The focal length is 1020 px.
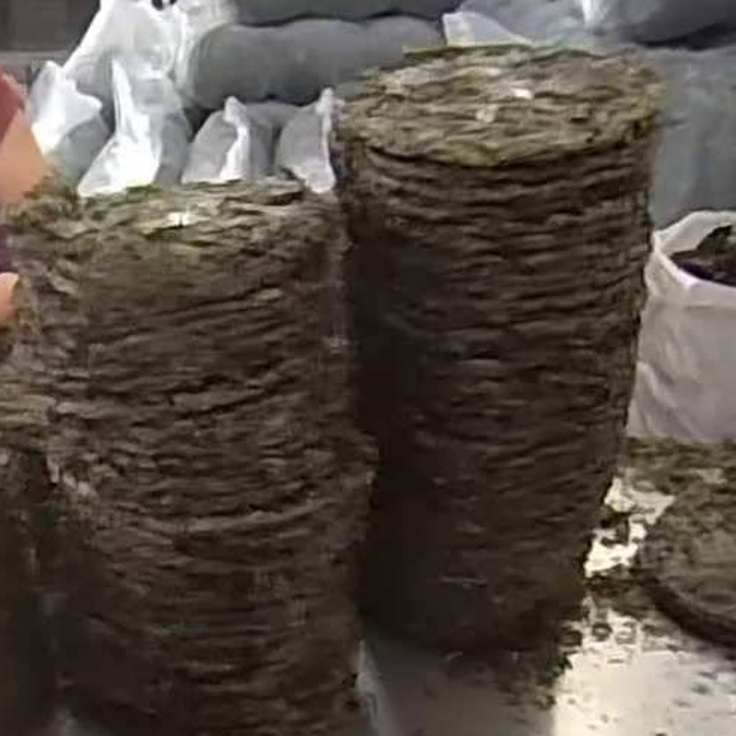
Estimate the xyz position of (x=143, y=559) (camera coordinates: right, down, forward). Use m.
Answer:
(-0.140, 0.119, 0.613)

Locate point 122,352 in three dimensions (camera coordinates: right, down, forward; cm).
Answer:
(-14.2, -0.9, 57.5)

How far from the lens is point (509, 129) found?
655 millimetres

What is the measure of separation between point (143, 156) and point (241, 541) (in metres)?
1.71

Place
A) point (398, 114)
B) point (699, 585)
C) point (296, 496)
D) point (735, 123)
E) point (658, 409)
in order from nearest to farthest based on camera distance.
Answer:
point (296, 496)
point (398, 114)
point (699, 585)
point (658, 409)
point (735, 123)

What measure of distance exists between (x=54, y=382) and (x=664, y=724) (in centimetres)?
54.3

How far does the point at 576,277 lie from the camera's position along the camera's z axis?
2.188 feet

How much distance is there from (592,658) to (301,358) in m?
0.42

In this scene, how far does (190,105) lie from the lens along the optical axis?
8.863ft

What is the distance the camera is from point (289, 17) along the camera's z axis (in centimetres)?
277.8

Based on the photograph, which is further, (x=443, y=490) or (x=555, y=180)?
(x=443, y=490)

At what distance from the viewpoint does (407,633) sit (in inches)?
33.41

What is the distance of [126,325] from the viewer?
22.36 inches

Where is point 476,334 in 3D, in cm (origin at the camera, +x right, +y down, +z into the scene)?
(6.5, -1.9, 67.6)

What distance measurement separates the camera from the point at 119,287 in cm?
55.5

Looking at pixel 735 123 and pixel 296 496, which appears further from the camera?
pixel 735 123

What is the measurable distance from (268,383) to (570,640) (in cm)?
43.3

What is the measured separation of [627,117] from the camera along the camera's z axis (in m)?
0.67

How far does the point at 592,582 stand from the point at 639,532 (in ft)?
0.31

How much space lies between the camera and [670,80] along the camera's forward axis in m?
1.95

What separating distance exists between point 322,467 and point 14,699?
0.31 m

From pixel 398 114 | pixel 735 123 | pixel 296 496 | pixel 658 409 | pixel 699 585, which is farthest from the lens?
pixel 735 123

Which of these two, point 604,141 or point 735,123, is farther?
point 735,123
